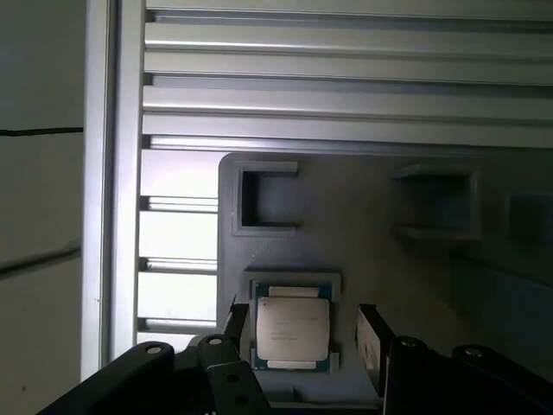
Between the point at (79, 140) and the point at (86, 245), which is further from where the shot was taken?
I think the point at (79, 140).
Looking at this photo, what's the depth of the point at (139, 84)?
I'd say 21.7 cm.
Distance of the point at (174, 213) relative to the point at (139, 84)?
It's about 8.6 cm.
